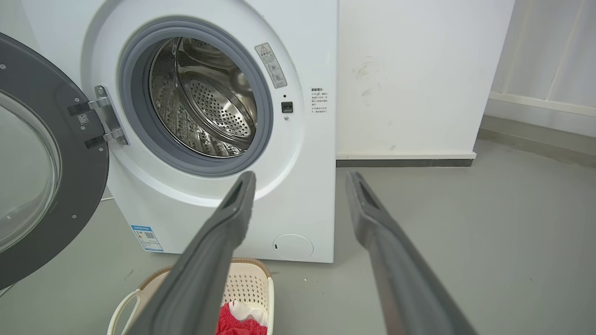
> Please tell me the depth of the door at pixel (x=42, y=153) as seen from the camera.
41.2 cm
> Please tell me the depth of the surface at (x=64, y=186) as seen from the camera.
45.1 cm
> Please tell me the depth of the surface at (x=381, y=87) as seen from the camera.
95.9 cm
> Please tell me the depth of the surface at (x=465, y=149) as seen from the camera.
104.4 cm
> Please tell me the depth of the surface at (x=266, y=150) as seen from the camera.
52.2 cm
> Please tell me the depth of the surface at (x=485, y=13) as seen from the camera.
78.7 cm
